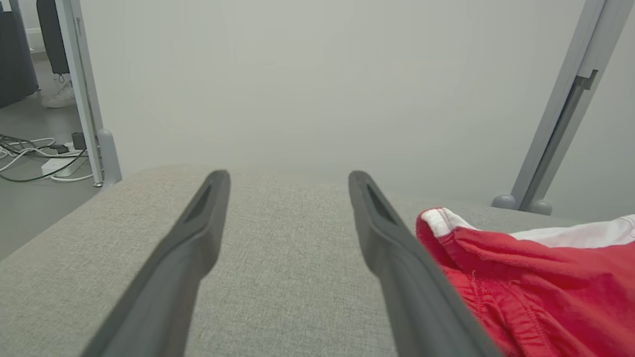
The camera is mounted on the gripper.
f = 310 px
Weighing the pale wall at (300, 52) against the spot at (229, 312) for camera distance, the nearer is the spot at (229, 312).
